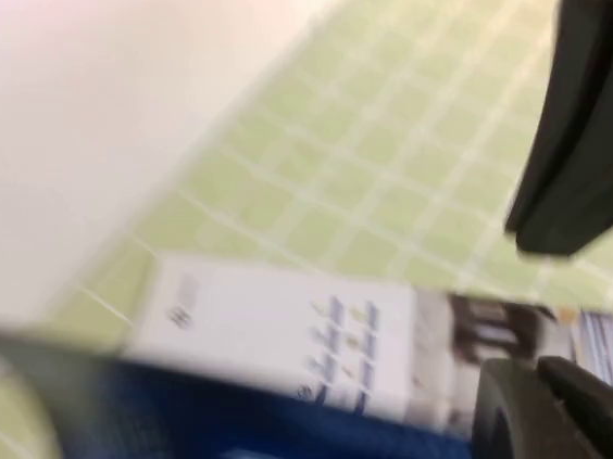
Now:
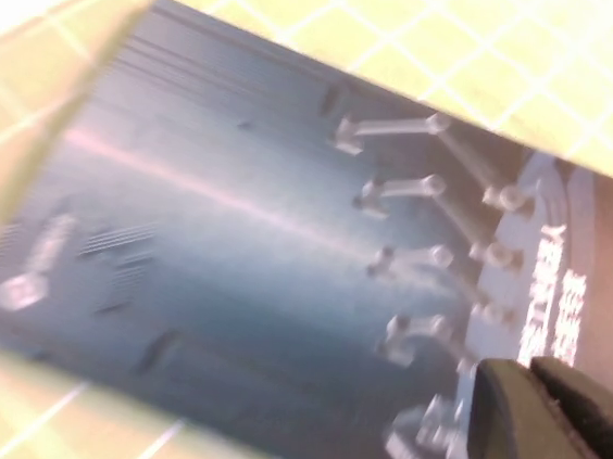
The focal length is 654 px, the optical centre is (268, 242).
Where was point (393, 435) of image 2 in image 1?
out of view
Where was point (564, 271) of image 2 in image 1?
hidden
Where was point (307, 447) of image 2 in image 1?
out of view
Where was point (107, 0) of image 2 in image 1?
[109, 265]
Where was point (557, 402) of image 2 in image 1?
on the gripper
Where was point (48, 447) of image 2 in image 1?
out of view
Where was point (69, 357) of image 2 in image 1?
out of view
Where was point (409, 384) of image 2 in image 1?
out of view
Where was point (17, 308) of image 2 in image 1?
out of view
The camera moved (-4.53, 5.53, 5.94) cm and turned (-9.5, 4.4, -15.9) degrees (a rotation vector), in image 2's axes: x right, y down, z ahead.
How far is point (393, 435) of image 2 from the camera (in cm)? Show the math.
Match in image 1: out of view, so can't triangulate
Depth: about 31.8 cm
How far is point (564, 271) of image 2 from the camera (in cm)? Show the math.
Match in image 1: hidden, so can't triangulate
Depth: about 38.1 cm
